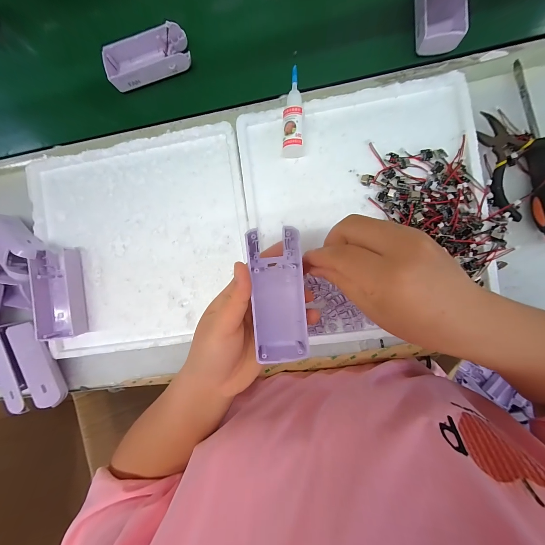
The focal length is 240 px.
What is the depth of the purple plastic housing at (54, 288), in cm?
29.3
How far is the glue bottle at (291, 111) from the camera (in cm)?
26.3
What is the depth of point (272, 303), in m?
0.186
